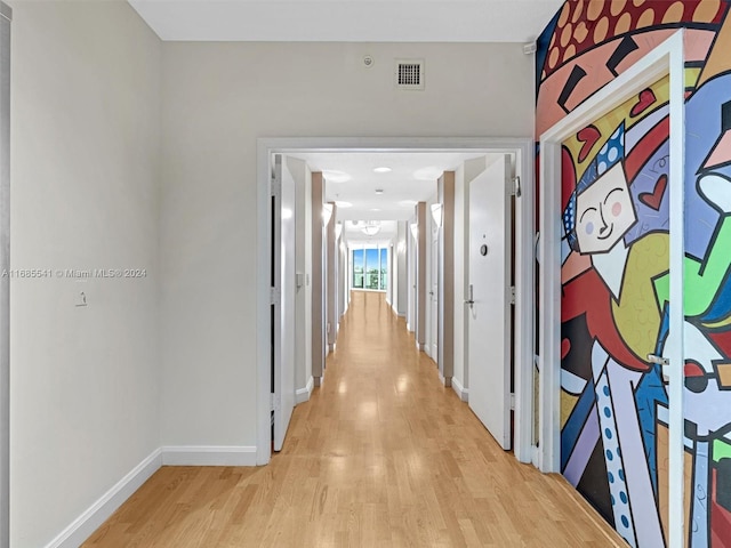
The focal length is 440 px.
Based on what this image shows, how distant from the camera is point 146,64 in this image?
2.62 metres

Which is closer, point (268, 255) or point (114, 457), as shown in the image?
point (114, 457)

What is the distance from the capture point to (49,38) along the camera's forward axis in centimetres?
182

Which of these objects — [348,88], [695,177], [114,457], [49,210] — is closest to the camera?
[695,177]

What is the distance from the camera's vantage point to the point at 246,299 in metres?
2.80

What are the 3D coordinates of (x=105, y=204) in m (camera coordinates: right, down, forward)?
(-1.31, -0.35, 2.22)

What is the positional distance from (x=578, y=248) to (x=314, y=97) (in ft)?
5.95

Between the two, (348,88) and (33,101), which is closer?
(33,101)

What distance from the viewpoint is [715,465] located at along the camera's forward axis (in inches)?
55.9

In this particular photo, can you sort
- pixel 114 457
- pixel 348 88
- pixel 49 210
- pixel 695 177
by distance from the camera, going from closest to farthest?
pixel 695 177
pixel 49 210
pixel 114 457
pixel 348 88

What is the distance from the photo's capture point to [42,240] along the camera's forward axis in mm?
1788

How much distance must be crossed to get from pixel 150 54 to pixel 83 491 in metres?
2.41

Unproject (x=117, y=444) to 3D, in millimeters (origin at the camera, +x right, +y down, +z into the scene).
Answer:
(-1311, 901, 2326)

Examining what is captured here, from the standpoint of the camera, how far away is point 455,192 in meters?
4.94

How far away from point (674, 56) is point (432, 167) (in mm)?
3455

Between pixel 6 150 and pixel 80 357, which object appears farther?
pixel 80 357

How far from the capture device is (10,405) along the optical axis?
163cm

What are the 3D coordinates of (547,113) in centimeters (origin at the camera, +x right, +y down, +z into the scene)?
(108, -95, 262)

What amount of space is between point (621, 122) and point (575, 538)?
76.3 inches

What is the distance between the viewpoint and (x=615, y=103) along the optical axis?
203 centimetres

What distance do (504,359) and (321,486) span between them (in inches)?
56.4

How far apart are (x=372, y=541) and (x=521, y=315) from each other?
1571mm

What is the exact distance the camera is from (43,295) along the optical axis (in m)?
1.80
